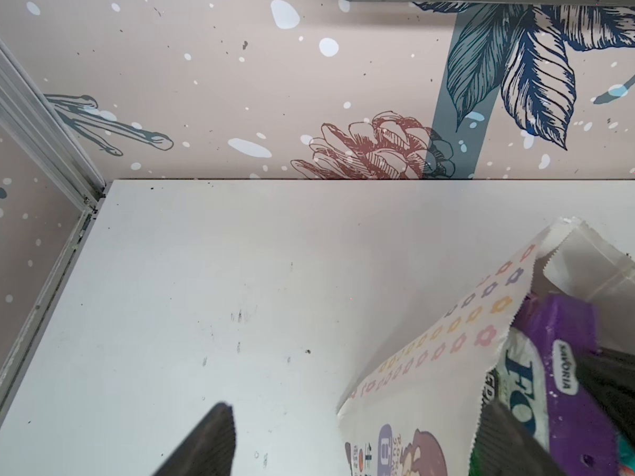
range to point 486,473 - 9.0 cm
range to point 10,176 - 51.2 cm
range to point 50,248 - 58.3 cm
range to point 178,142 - 56.0 cm
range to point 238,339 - 46.0 cm
